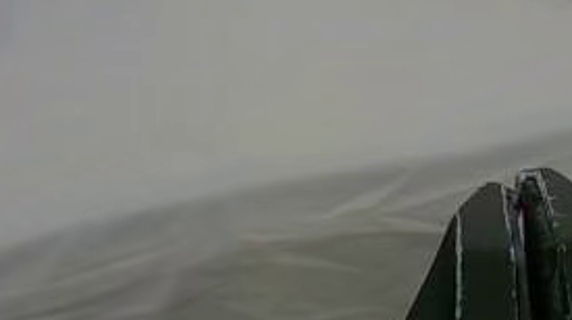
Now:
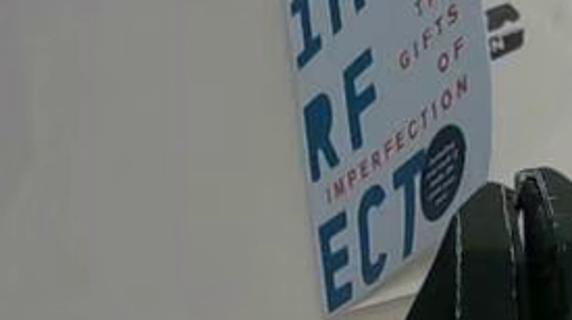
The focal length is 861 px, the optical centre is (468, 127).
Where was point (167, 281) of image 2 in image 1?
[114, 108]
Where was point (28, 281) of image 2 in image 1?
[1, 116]
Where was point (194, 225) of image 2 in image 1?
[139, 67]
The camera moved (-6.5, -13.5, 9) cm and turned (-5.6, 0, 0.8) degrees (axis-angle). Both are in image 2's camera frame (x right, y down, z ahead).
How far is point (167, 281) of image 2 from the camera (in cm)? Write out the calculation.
In image 1: (114, 108)
Lens distortion: small
With the camera's turn undone = (114, 108) rotated by (5.6, 0, -0.8) degrees = (111, 28)
Disparity in y = 28 − 281 = -253 px
Pixels from centre = 28 − 127 = -99 px
Depth = (focal length × move down − pixels from centre × move ahead) ÷ disparity = (861 × (-13.5) − (-99) × 9) ÷ (-253) = (-11623.5 − (-891)) ÷ (-253) = -10732.5 ÷ (-253) = 42.4 cm
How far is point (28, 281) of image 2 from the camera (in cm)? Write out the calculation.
In image 1: (1, 116)
Lens distortion: small
With the camera's turn undone = (1, 116) rotated by (5.6, 0, -0.8) degrees = (-2, 38)
Disparity in y = 38 − 281 = -243 px
Pixels from centre = 38 − 127 = -89 px
Depth = (focal length × move down − pixels from centre × move ahead) ÷ disparity = (861 × (-13.5) − (-89) × 9) ÷ (-243) = (-11623.5 − (-801)) ÷ (-243) = -10822.5 ÷ (-243) = 44.5 cm
